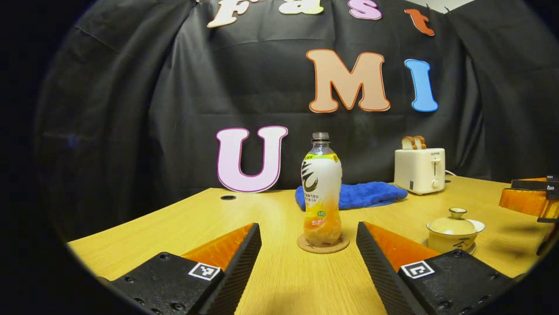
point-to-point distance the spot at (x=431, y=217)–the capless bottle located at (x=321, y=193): 28 centimetres
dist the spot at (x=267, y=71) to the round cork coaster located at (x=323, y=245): 70 centimetres
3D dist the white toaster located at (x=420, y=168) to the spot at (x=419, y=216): 20 centimetres
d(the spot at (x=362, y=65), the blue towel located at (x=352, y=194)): 57 centimetres
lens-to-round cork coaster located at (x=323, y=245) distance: 27 centimetres
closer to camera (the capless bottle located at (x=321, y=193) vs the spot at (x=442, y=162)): the capless bottle located at (x=321, y=193)
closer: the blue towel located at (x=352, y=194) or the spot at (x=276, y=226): the spot at (x=276, y=226)
